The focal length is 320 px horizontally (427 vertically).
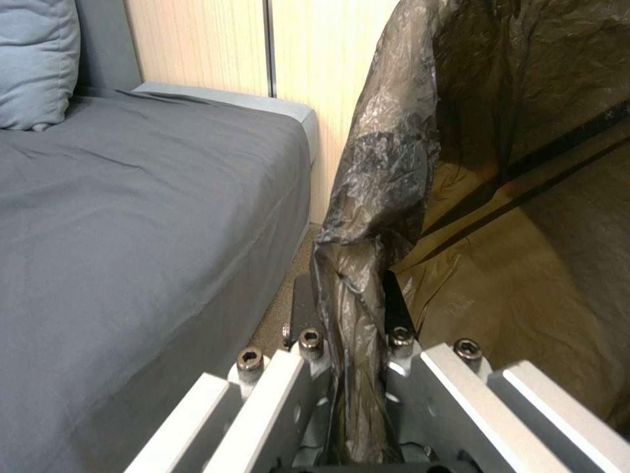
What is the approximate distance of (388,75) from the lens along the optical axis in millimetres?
113

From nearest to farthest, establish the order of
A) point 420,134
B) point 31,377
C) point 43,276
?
point 420,134 < point 31,377 < point 43,276

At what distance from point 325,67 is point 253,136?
214 millimetres

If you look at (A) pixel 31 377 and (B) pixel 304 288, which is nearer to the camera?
(B) pixel 304 288

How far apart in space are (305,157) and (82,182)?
1.302 feet

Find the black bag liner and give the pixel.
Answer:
(368, 216)

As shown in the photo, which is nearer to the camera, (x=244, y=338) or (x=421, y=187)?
(x=421, y=187)

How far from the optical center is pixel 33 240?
0.387m

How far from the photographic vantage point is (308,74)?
72.2 centimetres

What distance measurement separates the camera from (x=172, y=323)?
35.3 cm

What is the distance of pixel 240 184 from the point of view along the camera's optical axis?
1.655 feet

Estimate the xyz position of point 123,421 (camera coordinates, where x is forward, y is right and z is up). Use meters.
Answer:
(0.302, -0.179, -0.128)

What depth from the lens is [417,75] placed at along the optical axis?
109mm

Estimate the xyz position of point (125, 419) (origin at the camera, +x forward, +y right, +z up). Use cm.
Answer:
(30.4, -17.9, -12.7)

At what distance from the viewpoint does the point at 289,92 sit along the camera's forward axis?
756 millimetres

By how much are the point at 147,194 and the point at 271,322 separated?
31.9 cm

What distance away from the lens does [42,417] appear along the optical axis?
0.252m

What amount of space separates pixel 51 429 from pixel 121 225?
8.34 inches
